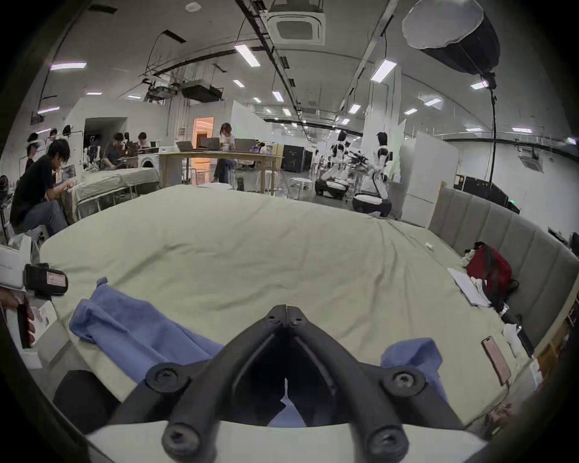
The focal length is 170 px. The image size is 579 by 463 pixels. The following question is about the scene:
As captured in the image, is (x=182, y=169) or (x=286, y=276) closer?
(x=286, y=276)

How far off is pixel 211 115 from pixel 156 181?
5.924 m

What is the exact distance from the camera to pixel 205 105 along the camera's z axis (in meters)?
5.365

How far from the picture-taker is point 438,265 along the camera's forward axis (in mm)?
526

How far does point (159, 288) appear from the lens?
0.920 feet

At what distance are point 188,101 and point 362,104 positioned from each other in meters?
7.282

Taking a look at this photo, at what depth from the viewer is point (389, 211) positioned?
2633 millimetres

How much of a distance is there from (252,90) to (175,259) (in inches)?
332.81

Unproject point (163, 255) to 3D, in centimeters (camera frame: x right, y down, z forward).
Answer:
(-33.6, 6.4, 37.7)

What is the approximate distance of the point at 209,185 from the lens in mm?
1325

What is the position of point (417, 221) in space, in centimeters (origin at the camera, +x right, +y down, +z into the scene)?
(239.8, -18.7, 264.3)

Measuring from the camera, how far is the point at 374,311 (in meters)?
0.319

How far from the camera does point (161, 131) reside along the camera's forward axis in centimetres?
494.9

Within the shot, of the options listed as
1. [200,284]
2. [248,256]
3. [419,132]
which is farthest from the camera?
[419,132]

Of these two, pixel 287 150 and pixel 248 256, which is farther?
pixel 287 150

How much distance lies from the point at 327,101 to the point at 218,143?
22.769ft

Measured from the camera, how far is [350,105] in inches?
226.87

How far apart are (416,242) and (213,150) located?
2410mm

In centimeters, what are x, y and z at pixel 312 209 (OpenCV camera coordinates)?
(13.3, -12.9, 96.9)

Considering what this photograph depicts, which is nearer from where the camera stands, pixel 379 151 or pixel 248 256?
pixel 248 256

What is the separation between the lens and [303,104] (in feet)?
21.998

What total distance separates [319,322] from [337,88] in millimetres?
8345

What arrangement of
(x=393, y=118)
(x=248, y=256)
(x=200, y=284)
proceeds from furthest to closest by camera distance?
(x=393, y=118) → (x=248, y=256) → (x=200, y=284)
